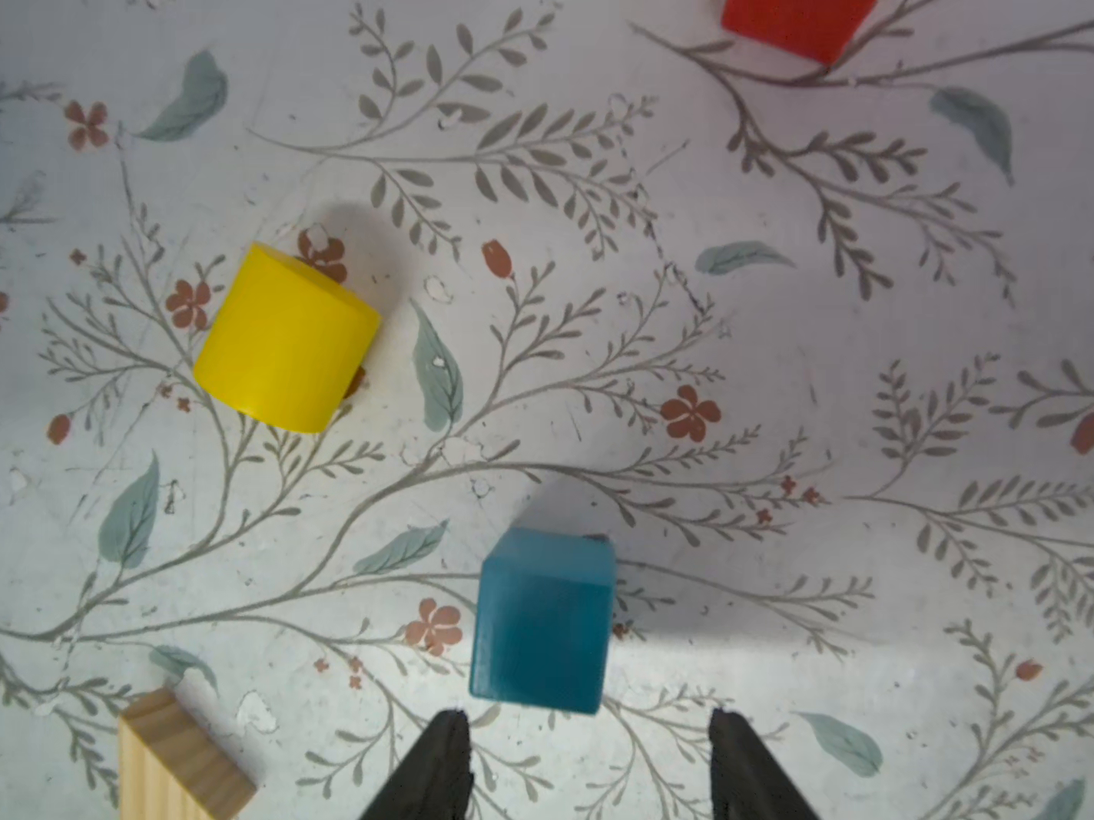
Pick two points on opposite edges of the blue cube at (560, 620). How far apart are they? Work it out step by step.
Physical size ≈ 2.9 cm
Endpoints: (478, 609), (611, 628)
Apparent size = √((611 - 478)² + (628 - 609)²) = 134 px
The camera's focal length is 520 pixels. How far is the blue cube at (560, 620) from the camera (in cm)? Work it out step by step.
Depth = focal length · physical size / apparent size = 520 · 2.9 / 134 = 11.3 cm
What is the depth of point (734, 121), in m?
0.129
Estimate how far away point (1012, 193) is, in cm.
12.8
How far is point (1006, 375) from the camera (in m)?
0.131
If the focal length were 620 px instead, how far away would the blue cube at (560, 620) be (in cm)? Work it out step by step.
Depth = focal length · physical size / apparent size = 620 · 2.9 / 134 = 13.4 cm
